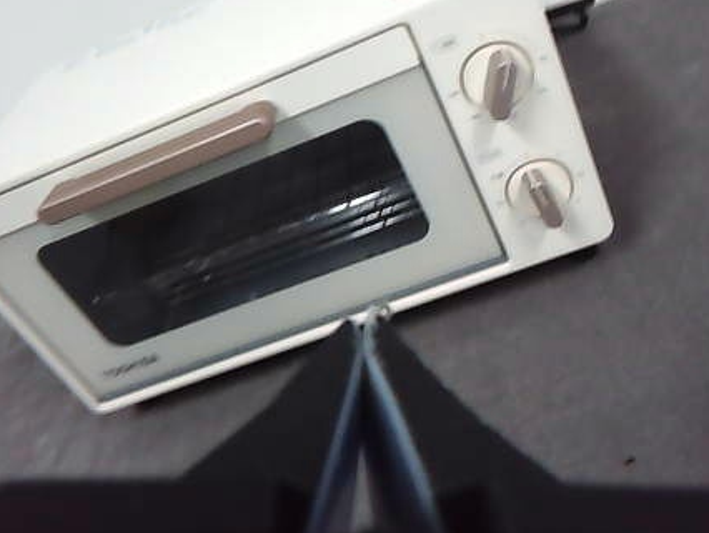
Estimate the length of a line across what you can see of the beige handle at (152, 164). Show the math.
Physical size ≈ 13.2 cm
Edges: (39, 211), (273, 115)
Size in the image = √((273 - 39)² + (211 - 115)²) = 253 px
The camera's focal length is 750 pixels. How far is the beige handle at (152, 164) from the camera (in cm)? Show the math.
Depth = focal length · physical size / size in the image = 750 · 13.2 / 253 = 39.1 cm
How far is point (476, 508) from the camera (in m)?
0.06
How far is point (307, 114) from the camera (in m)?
0.39
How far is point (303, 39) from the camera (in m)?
0.39
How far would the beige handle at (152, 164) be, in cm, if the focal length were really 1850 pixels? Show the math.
Depth = focal length · physical size / size in the image = 1850 · 13.2 / 253 = 96.5 cm
